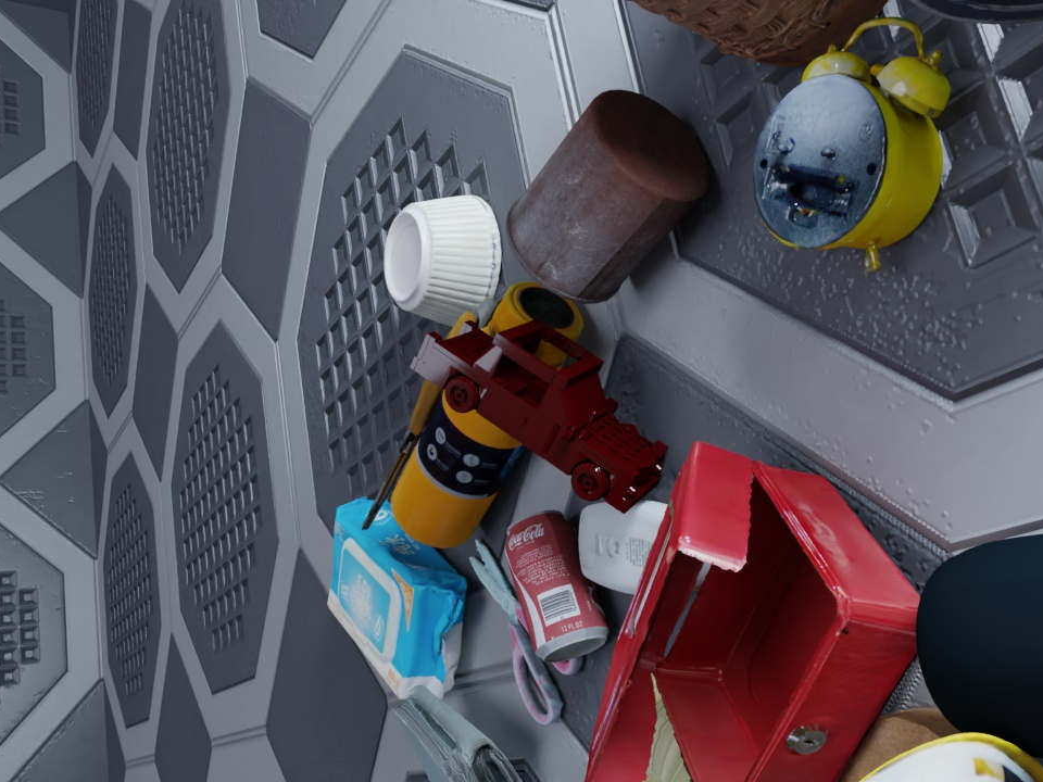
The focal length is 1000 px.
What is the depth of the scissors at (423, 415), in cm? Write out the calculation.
Edges: (487, 300), (362, 526)
Physical span across the view ≈ 21.3 cm
Apparent span = √((487 − 362)² + (526 − 300)²) = 258 px
Depth = focal length × physical span / apparent span = 1000 × 21.3 / 258 = 82.6 cm
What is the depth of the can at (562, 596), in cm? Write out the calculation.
Edges: (528, 516), (578, 659)
Physical span across the view ≈ 10.6 cm
Apparent span = √((578 − 528)² + (659 − 516)²) = 151 px
Depth = focal length × physical span / apparent span = 1000 × 10.6 / 151 = 70.2 cm
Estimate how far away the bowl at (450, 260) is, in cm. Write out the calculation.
Edges: (448, 196), (447, 325)
Physical span across the view ≈ 11.0 cm
Apparent span = √((448 − 447)² + (325 − 196)²) = 129 px
Depth = focal length × physical span / apparent span = 1000 × 11.0 / 129 = 85.3 cm
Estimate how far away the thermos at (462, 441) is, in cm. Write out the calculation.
Edges: (540, 284), (411, 538)
Physical span across the view ≈ 21.9 cm
Apparent span = √((540 − 411)² + (538 − 284)²) = 285 px
Depth = focal length × physical span / apparent span = 1000 × 21.9 / 285 = 76.8 cm
